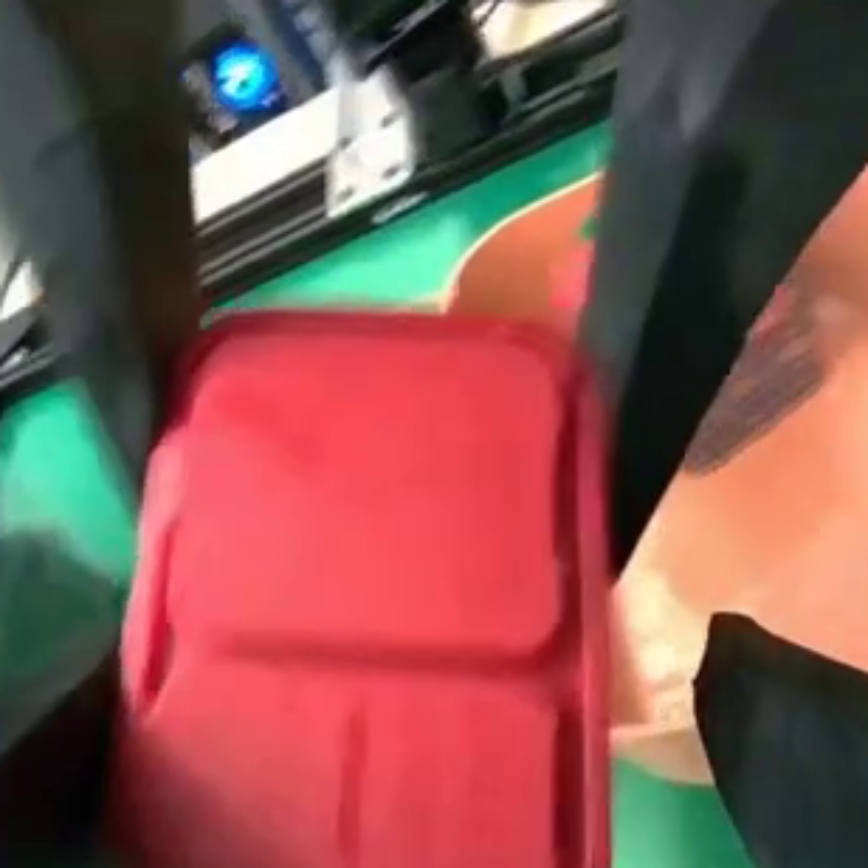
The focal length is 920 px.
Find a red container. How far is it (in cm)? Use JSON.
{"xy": [359, 796], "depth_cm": 8.3}
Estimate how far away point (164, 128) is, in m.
0.09
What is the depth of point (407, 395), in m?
0.10
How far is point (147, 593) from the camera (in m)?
0.09
